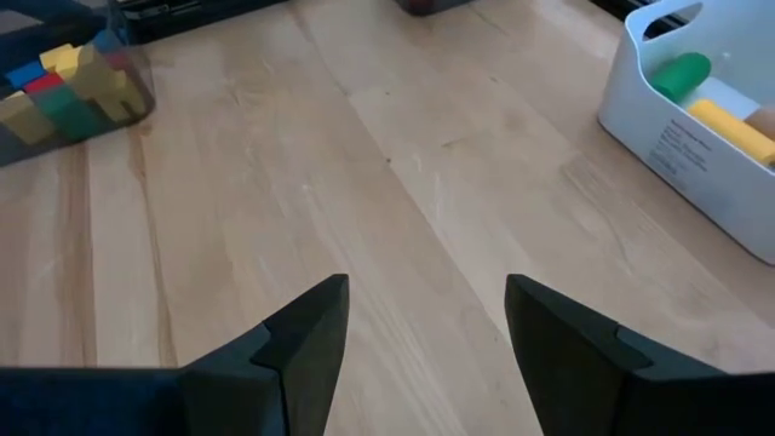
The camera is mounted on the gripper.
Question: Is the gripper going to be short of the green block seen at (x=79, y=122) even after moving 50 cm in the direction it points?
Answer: No

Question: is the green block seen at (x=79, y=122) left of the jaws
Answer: Yes

